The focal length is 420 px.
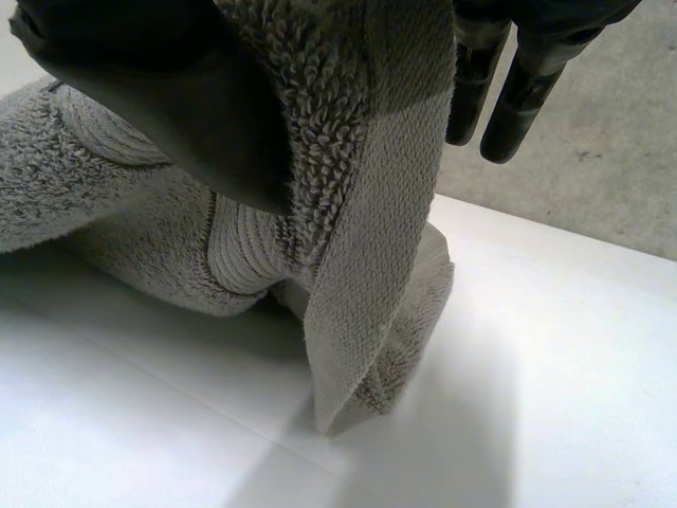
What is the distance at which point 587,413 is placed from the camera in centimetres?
23.6

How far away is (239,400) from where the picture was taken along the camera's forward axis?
0.663 feet

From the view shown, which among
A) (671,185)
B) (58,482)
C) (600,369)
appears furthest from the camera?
(671,185)

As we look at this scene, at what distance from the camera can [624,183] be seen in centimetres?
55.8

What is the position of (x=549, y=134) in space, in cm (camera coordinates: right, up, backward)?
(29.9, 16.1, -57.7)

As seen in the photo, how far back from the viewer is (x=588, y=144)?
1.843 feet

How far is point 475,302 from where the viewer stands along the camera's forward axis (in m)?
0.34

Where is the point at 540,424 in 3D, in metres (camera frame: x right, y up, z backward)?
(0.110, -0.094, -0.222)

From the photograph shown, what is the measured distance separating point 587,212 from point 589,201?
15 millimetres

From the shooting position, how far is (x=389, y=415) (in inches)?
8.26

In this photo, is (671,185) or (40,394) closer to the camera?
(40,394)

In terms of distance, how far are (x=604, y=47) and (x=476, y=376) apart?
19.68 inches

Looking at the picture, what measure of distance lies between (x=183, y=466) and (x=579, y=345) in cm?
27.2

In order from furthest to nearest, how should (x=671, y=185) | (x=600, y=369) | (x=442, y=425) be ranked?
(x=671, y=185) > (x=600, y=369) > (x=442, y=425)

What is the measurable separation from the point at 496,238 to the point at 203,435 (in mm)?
422

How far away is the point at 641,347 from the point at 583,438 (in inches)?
5.54

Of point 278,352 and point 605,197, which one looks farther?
point 605,197

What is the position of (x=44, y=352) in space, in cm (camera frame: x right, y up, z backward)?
(-14.4, -5.1, -20.5)

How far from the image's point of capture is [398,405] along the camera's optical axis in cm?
21.6

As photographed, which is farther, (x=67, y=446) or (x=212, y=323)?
(x=212, y=323)

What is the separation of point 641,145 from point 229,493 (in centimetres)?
62.4

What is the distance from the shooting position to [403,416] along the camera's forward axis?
212 mm

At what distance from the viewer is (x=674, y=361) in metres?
0.30
